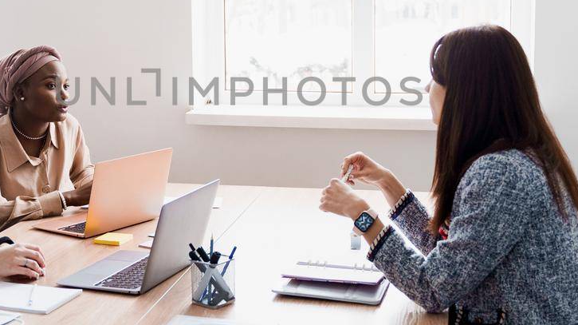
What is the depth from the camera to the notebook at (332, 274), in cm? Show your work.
Opposite edges: (283, 269), (383, 275)
Real span parallel to the image plane: about 24.8 cm
Span in pixels = sqrt((383 - 283)^2 + (275 - 269)^2) = 100 px
Focal length: about 920 px
Depth = focal length * real span / span in pixels = 920 * 24.8 / 100 = 228.2 cm
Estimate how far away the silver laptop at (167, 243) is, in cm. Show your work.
Opposite edges: (71, 288), (219, 181)
Real span parallel to the image plane: about 44.6 cm
Span in pixels = sqrt((219 - 71)^2 + (288 - 181)^2) = 183 px
Depth = focal length * real span / span in pixels = 920 * 44.6 / 183 = 224.2 cm
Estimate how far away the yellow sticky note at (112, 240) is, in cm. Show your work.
Opposite edges: (94, 238), (131, 240)
Real span parallel to the image plane: about 10.7 cm
Span in pixels = sqrt((131 - 94)^2 + (240 - 238)^2) = 37 px
Depth = focal length * real span / span in pixels = 920 * 10.7 / 37 = 266.1 cm
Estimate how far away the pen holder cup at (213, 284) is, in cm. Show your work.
Opposite edges: (212, 264), (212, 309)
Real span parallel to the image plane: about 10.0 cm
Span in pixels = 309 - 264 = 45 px
Depth = focal length * real span / span in pixels = 920 * 10.0 / 45 = 204.4 cm
